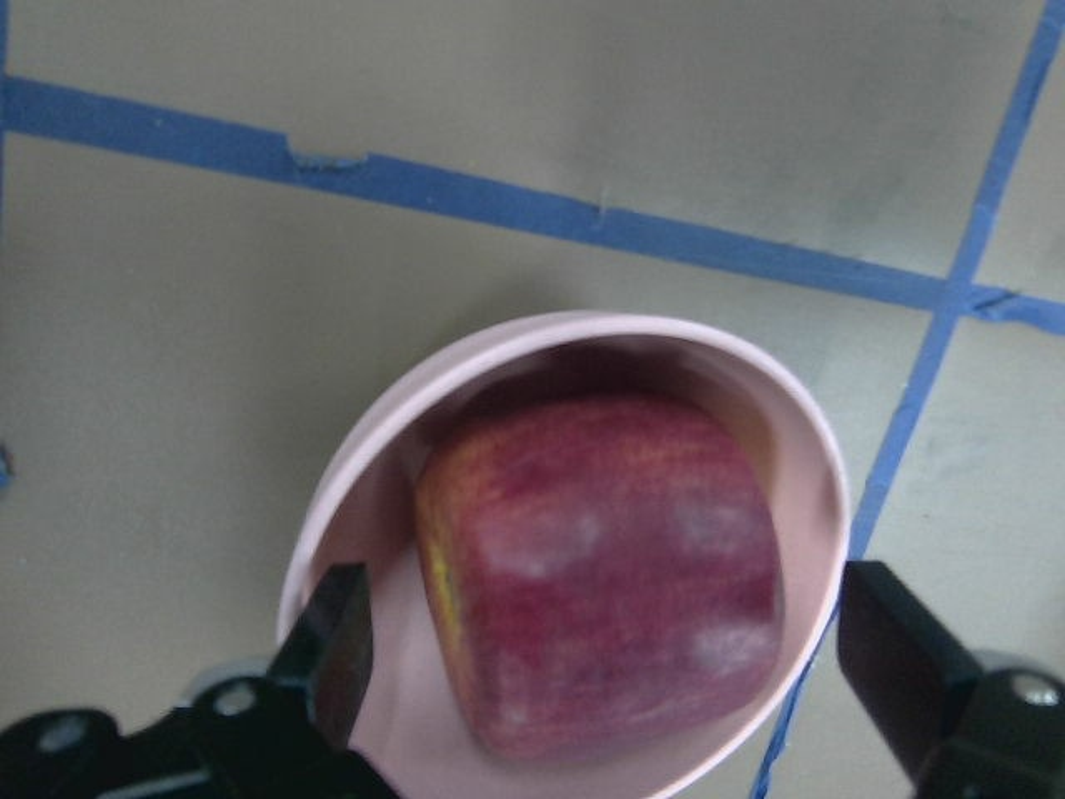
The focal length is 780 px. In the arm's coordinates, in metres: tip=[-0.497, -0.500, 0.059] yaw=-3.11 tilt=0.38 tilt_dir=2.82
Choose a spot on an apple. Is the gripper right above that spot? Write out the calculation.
Apple: pixel (601, 558)
Going straight down, the gripper lands at: (602, 585)
Offset right in the picture ≈ -0.006 m
Offset up in the picture ≈ 0.016 m
Picture right, in the arm's axes = (cos(yaw), sin(yaw)) = (cos(-3.11), sin(-3.11)) = (-1.000, -0.032)
Picture up, in the arm's axes = (-sin(yaw), cos(yaw)) = (0.032, -1.000)
Move = offset right * picture right + offset up * picture up = -0.006 * (-1.000, -0.032) + 0.016 * (0.032, -1.000) = (0.007, -0.016) m
New position = tip + move = (-0.497, -0.500) + (0.007, -0.016) = (-0.490, -0.516) m
Length of the move = sqrt(0.007^2 + (-0.016)^2) = 0.017 m
Lined up (within 0.02 m)? 0.017 < 0.02, so yes
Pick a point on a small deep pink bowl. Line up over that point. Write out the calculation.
Small deep pink bowl: pixel (816, 516)
Going straight down, the gripper lands at: (602, 585)
Offset right in the picture ≈ 0.050 m
Offset up in the picture ≈ 0.006 m
Picture right, in the arm's axes = (cos(yaw), sin(yaw)) = (cos(-3.11), sin(-3.11)) = (-1.000, -0.032)
Picture up, in the arm's axes = (-sin(yaw), cos(yaw)) = (0.032, -1.000)
Move = offset right * picture right + offset up * picture up = 0.050 * (-1.000, -0.032) + 0.006 * (0.032, -1.000) = (-0.050, -0.008) m
New position = tip + move = (-0.497, -0.500) + (-0.050, -0.008) = (-0.547, -0.508) m
Length of the move = sqrt((-0.050)^2 + (-0.008)^2) = 0.051 m
Lined up before moving (within 0.02 m)? 0.051 >= 0.02, so no
